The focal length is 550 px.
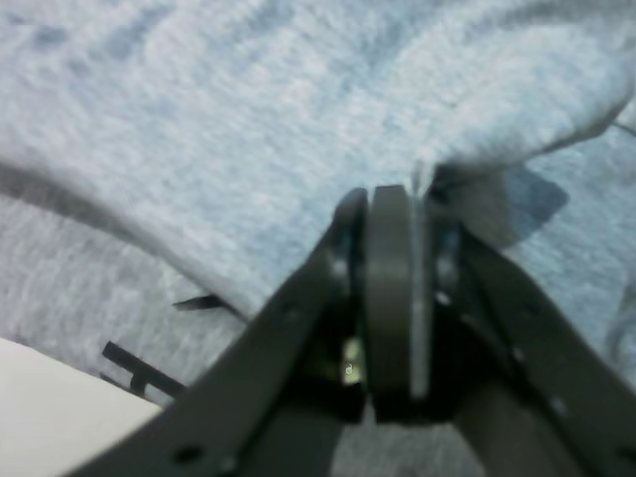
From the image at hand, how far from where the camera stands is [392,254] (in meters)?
0.092

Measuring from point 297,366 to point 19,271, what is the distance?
7.21 inches

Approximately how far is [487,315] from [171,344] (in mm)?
140

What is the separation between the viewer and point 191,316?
199mm

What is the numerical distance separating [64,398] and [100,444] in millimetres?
23

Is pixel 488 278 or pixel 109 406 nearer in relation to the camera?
pixel 488 278

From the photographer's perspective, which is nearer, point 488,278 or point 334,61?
point 488,278

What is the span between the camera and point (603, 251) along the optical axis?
0.153 meters

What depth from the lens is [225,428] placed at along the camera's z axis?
0.213 feet

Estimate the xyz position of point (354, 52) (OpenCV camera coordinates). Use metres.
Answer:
(0.013, -0.061, 0.185)

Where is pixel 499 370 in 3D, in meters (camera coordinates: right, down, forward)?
(0.025, 0.019, 0.074)

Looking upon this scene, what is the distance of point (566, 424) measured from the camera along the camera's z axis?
57mm

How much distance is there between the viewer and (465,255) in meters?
0.096

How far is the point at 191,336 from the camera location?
0.198 metres

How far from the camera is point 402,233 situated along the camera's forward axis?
0.311 ft

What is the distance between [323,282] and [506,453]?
0.039m

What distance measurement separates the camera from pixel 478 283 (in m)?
0.090

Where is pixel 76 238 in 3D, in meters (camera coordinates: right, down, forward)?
(-0.083, 0.001, 0.220)

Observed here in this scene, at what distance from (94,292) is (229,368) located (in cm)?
15.4

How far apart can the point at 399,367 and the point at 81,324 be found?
0.156 m
